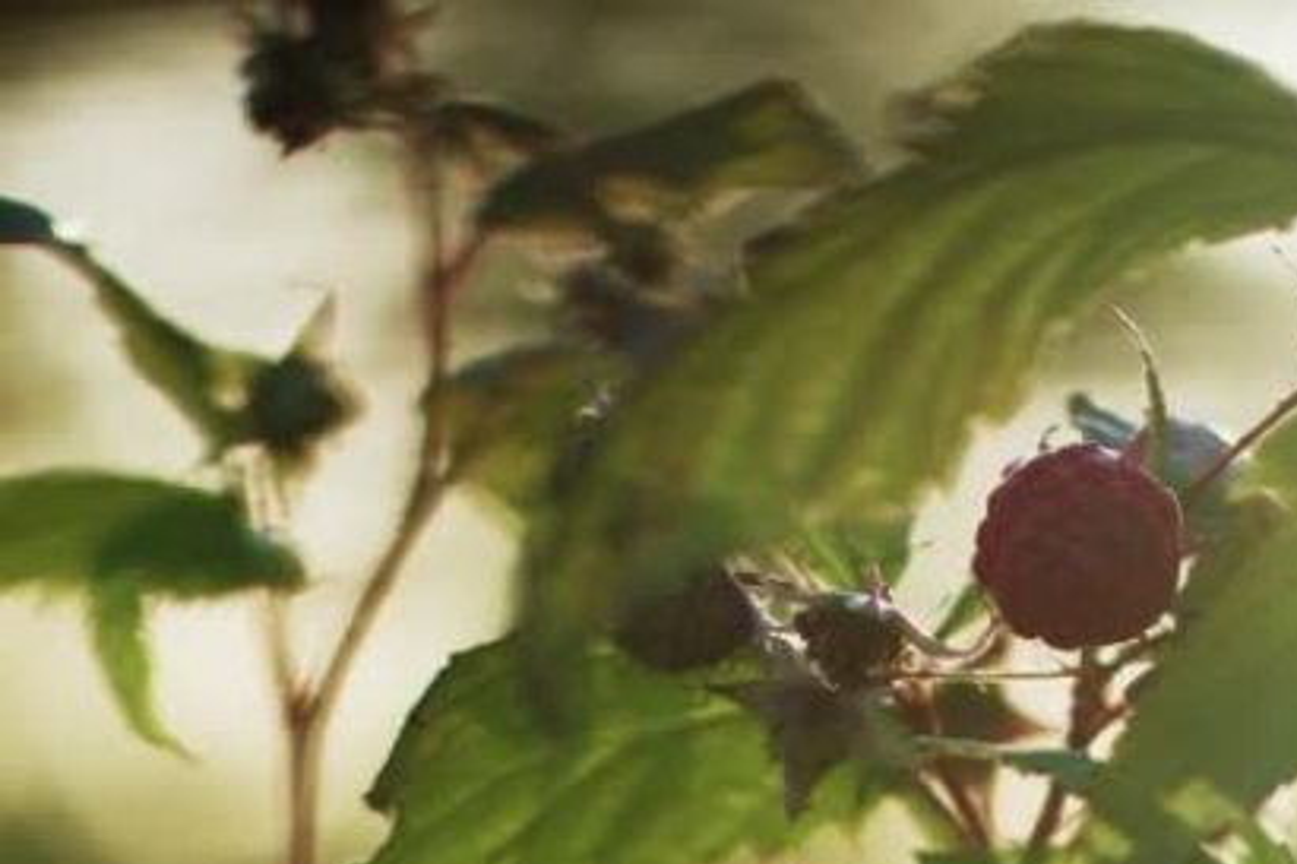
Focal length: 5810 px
1. Camera-to-drooping leaf at pixel (944,295) range? Give it in centimeters. A rough figure will do.
37
2. What depth would a depth sensor at the camera report for the red raspberry at pixel (1080,545)? Give it in centimeters. A rough figure will do.
41
3. Please report the distance between the lens and the surface at (681,156). Give it in centimeters. A rough figure will do.
45
4. Tell me: the surface at (134,514) or the surface at (1111,118), which is nearer the camera?
surface at (1111,118)
5. How much is the distance from the drooping leaf at pixel (944,295) to the red raspberry at pixel (1080,545)? Give it in centimeters. A rough figure will do.
4
6. Estimate the distance from the camera to the surface at (646,435). Give it in centimeters. A rough figure will do.
36
